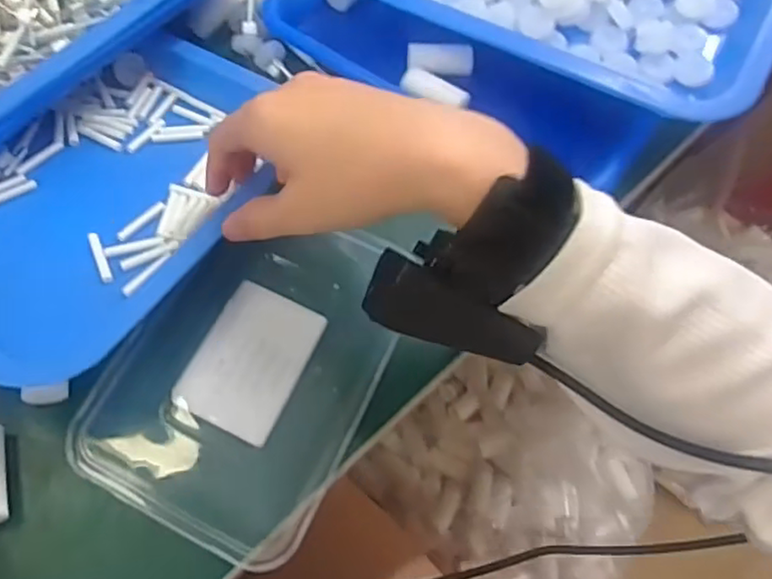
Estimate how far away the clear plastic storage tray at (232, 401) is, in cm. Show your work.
Opposite edges: (366, 234), (184, 538)
True size ≈ 17.6 cm
Apparent size = √((366 - 184)² + (538 - 234)²) = 354 px
Focal length ≈ 640 px
Distance from the camera = focal length × true size / apparent size = 640 × 17.6 / 354 = 31.8 cm
